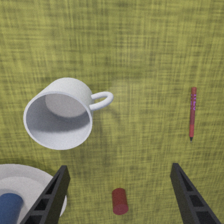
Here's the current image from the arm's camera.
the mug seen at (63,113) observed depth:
310 millimetres
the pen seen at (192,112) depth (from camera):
323 millimetres
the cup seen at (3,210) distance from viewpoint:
331 millimetres
